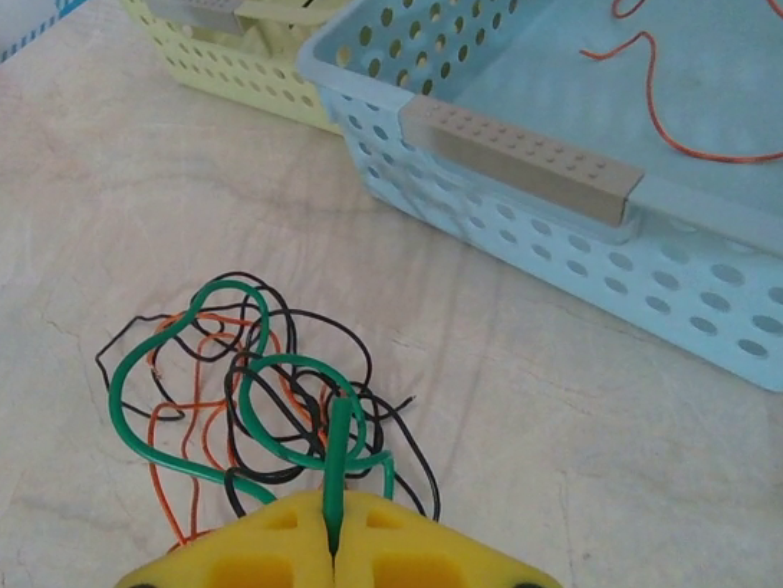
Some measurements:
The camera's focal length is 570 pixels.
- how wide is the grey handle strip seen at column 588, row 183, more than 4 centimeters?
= No
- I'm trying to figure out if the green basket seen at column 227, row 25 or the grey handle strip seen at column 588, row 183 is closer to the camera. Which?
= grey handle strip
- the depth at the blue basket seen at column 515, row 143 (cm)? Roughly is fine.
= 17
